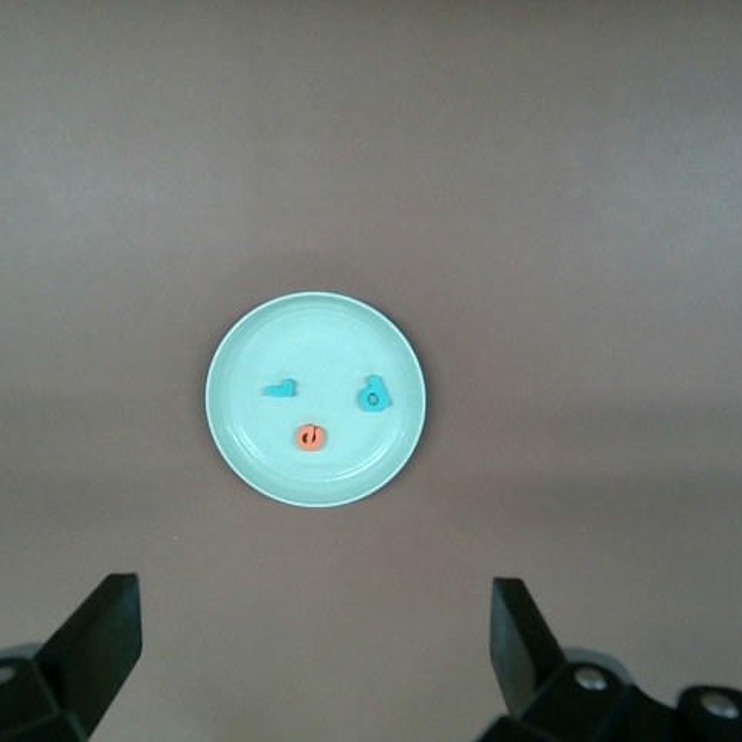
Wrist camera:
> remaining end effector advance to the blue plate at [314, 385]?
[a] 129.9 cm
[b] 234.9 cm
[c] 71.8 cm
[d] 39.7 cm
[d] 39.7 cm
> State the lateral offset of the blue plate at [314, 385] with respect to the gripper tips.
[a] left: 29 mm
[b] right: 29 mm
[a] left: 29 mm
